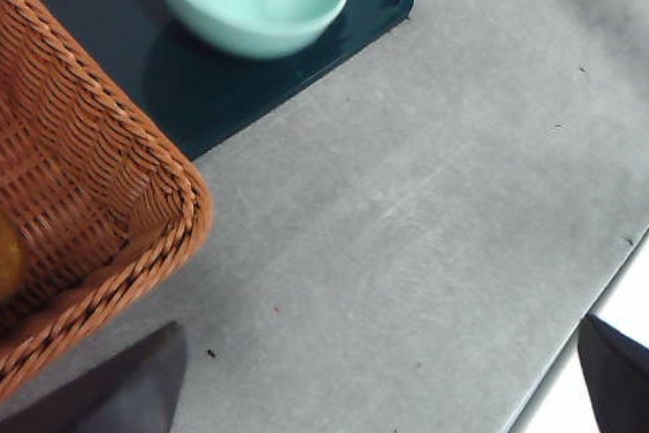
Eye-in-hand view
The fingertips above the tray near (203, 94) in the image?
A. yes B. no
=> B
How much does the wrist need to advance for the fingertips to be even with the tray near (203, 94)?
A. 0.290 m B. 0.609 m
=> A
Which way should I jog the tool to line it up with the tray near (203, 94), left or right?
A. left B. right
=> A
